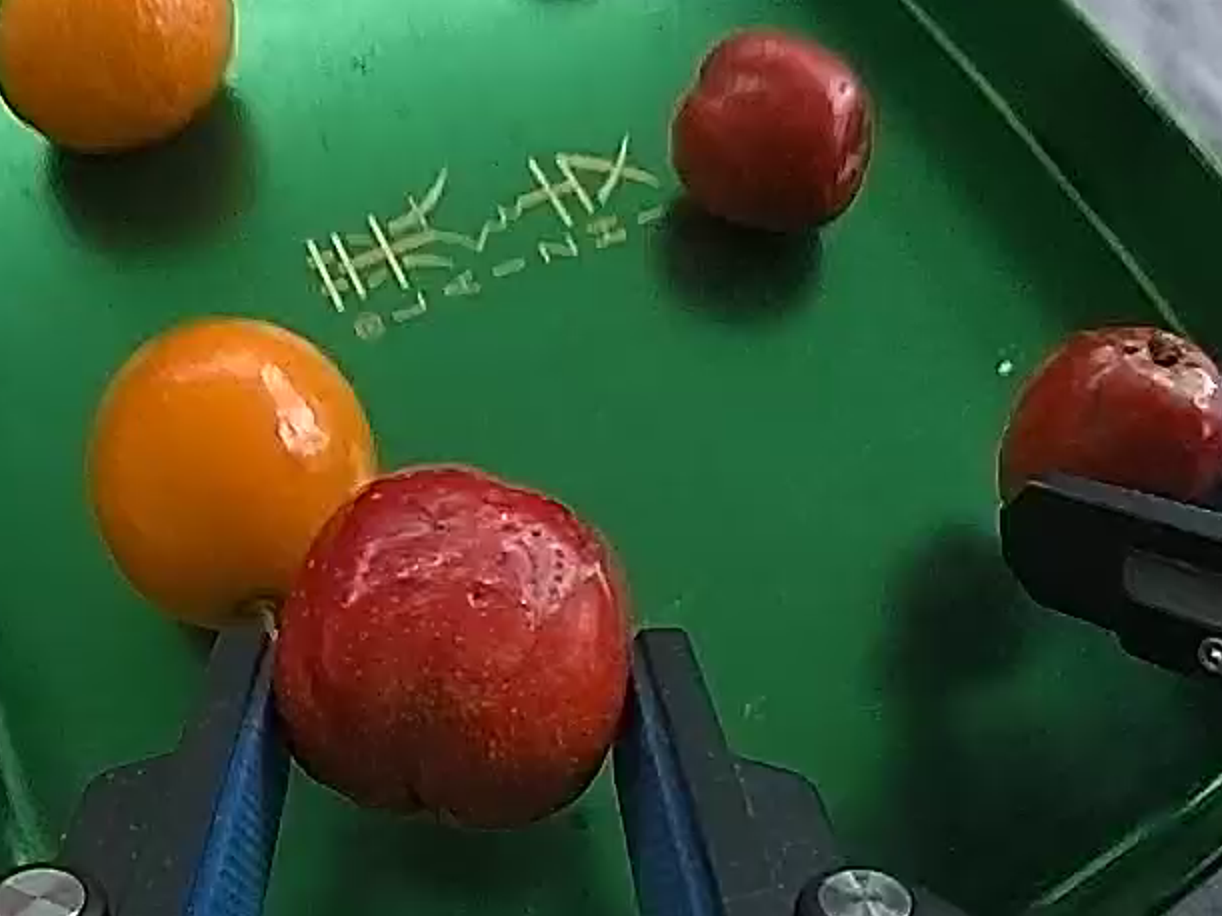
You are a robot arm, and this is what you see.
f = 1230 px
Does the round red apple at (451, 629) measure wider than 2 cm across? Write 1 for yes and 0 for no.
1

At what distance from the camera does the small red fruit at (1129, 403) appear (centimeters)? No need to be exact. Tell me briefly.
14 cm, roughly.

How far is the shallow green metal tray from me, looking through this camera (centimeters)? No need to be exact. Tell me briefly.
Close to 22 cm.

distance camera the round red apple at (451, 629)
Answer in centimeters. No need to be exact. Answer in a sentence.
The camera is 10 cm from the round red apple at (451, 629).

